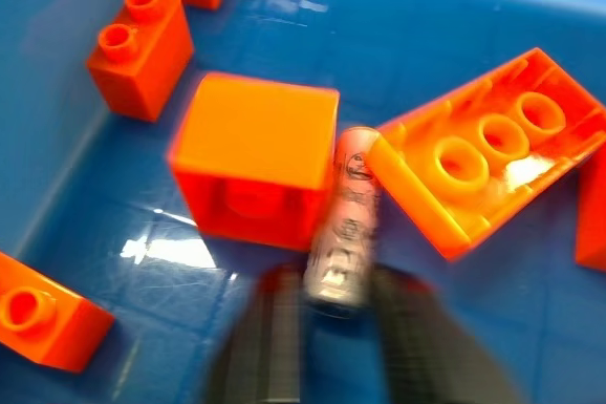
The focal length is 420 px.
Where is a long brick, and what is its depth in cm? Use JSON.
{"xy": [482, 148], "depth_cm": 10.0}
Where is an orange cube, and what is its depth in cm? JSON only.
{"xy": [253, 172], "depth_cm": 8.6}
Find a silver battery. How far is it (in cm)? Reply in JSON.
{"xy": [347, 226], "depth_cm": 10.2}
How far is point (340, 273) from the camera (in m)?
0.10
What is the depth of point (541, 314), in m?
0.10
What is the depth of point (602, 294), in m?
0.11
